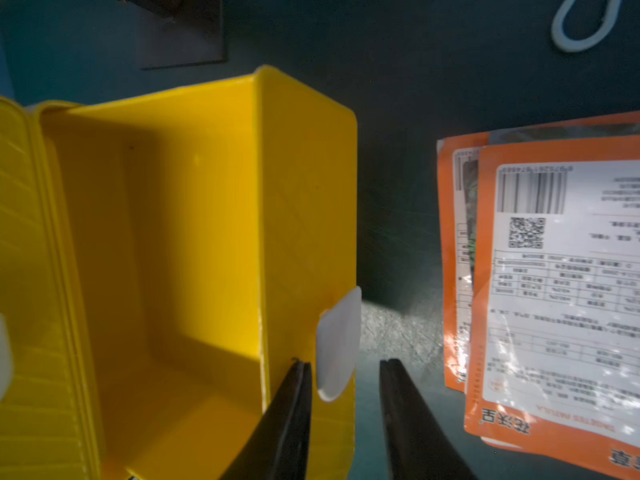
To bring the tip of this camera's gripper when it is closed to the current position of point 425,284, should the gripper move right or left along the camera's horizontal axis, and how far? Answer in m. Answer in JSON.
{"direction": "right", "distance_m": 0.068}

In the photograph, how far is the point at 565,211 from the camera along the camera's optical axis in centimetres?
13.0

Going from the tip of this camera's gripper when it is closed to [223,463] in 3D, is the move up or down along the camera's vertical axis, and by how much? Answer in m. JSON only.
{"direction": "down", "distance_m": 0.070}

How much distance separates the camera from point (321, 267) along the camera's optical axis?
0.107 m

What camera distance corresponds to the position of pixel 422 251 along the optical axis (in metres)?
0.193

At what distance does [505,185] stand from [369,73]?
0.118 metres

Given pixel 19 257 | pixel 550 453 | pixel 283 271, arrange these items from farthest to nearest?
pixel 550 453 → pixel 19 257 → pixel 283 271

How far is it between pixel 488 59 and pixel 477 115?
1.19 inches

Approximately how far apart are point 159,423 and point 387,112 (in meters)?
0.248

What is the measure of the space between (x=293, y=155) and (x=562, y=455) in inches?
8.71

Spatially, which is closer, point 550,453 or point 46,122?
point 46,122

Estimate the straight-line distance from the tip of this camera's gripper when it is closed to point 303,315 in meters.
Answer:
0.029

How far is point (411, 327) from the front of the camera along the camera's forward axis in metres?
0.208

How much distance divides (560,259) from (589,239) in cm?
1.5

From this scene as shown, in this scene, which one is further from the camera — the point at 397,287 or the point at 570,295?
the point at 397,287

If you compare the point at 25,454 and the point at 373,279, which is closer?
the point at 25,454

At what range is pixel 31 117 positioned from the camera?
0.393 ft

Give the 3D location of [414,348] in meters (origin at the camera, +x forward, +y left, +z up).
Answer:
(0.210, -0.075, -0.079)

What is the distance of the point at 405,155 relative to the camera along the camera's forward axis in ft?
0.615

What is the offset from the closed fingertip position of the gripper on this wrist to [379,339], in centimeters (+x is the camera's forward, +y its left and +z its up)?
(12.9, -3.9, -2.9)

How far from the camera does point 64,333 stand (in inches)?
5.45

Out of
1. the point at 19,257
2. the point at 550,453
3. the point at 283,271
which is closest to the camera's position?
the point at 283,271

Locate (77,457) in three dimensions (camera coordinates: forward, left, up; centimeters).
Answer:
(14.8, 12.0, -10.1)

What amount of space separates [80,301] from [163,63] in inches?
10.55

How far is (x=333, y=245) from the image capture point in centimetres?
11.2

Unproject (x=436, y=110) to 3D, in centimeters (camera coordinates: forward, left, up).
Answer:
(17.2, -7.8, 8.1)

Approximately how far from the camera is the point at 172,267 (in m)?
0.212
